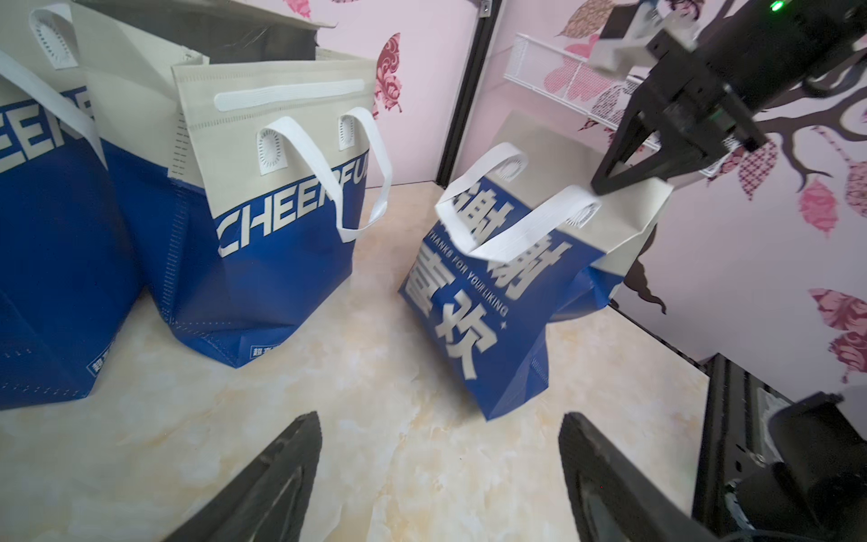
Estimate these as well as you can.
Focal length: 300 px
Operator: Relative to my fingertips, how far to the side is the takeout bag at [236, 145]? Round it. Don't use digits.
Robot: thirteen centimetres left
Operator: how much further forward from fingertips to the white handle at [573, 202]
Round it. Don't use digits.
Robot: twenty-one centimetres
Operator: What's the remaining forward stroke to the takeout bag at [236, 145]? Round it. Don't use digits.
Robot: fifteen centimetres
